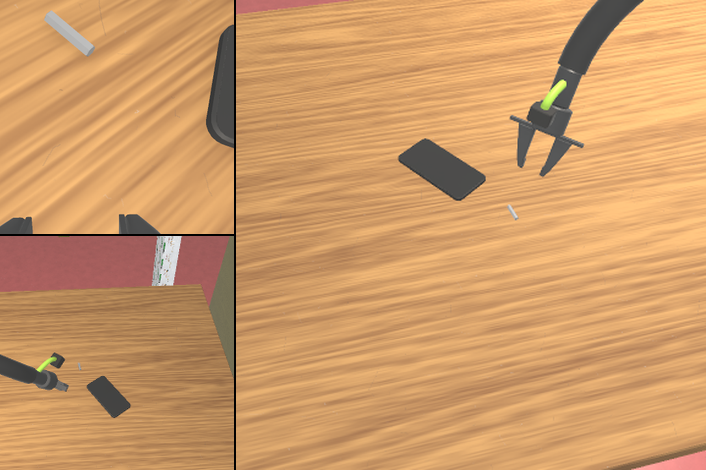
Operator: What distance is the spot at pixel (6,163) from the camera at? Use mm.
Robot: ~116 millimetres
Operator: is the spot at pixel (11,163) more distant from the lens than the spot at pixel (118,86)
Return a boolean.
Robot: False
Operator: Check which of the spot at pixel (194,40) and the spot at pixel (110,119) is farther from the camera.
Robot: The spot at pixel (194,40)
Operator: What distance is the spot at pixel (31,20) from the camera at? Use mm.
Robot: ~144 millimetres
